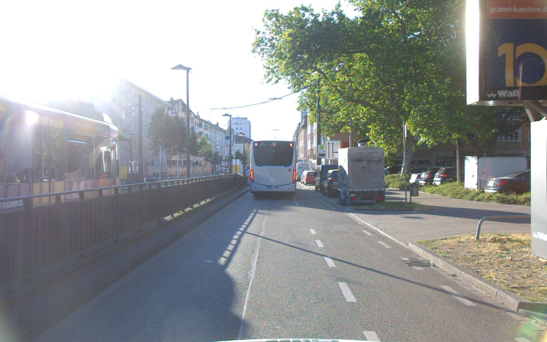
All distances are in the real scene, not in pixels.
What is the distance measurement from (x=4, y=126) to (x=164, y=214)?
151 inches

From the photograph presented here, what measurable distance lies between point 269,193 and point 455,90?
12.3 meters

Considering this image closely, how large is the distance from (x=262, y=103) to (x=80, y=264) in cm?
3900

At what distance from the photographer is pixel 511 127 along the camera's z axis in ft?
180

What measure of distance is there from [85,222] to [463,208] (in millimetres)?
14829

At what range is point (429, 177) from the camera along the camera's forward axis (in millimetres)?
31269

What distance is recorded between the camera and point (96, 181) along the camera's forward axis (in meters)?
13.6

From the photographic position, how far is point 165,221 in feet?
36.7

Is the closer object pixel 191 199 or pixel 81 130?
pixel 81 130

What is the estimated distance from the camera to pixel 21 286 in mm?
4880

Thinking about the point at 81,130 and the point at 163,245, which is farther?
the point at 81,130

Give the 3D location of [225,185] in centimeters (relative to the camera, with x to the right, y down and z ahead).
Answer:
(-278, 85, 2420)

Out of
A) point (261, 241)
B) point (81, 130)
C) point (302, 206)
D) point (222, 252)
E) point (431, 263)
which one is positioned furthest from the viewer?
point (302, 206)

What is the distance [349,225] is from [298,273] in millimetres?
6650

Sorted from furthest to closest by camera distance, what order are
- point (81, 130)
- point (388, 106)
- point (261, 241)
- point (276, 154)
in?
point (388, 106), point (276, 154), point (81, 130), point (261, 241)

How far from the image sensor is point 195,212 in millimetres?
14491

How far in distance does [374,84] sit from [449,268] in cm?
2764

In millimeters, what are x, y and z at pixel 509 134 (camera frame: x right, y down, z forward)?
(32221, -4443, 63893)

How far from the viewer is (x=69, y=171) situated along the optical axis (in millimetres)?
11833

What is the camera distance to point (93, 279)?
5.88m

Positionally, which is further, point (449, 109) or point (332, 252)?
point (449, 109)

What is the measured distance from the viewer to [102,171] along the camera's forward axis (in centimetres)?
1503

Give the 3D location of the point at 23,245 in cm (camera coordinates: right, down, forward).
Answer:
(-274, 79, 495)
